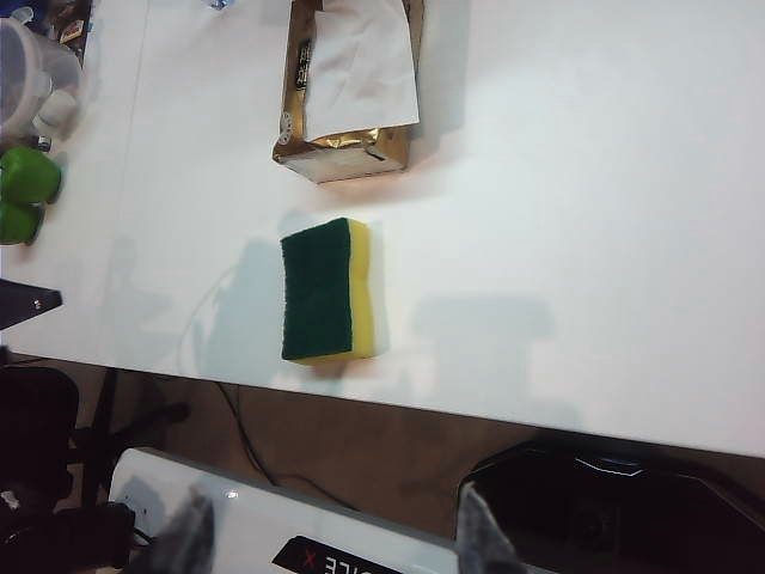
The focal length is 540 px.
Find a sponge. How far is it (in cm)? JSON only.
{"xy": [328, 316], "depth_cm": 40.1}
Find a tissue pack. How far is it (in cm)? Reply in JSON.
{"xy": [373, 150], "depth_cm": 38.3}
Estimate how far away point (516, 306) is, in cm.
34.3
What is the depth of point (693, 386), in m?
0.278
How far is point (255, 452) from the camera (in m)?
1.592
